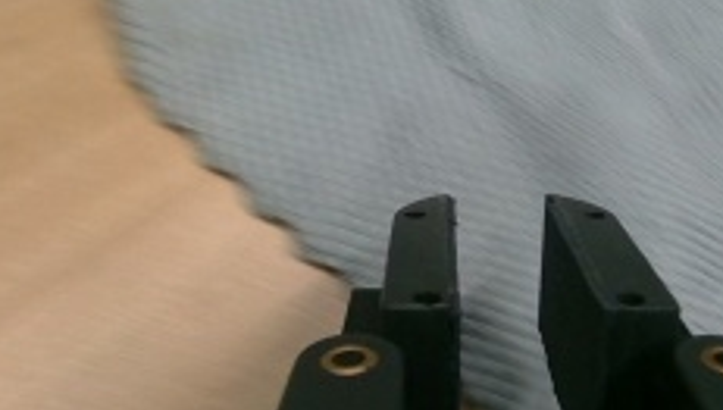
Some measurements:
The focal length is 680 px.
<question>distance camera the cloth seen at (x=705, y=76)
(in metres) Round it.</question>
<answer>Approximately 0.17 m.</answer>
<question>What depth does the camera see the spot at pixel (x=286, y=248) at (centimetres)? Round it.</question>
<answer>It's 13 cm away.</answer>
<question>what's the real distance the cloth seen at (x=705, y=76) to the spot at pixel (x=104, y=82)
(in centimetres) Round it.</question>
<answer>Estimated: 15 cm.</answer>
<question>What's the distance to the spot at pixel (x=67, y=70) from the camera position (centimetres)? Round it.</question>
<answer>I'd say 15 cm.</answer>
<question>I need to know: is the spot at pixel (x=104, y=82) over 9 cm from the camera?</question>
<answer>yep</answer>
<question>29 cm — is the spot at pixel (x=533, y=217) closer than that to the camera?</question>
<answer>yep</answer>
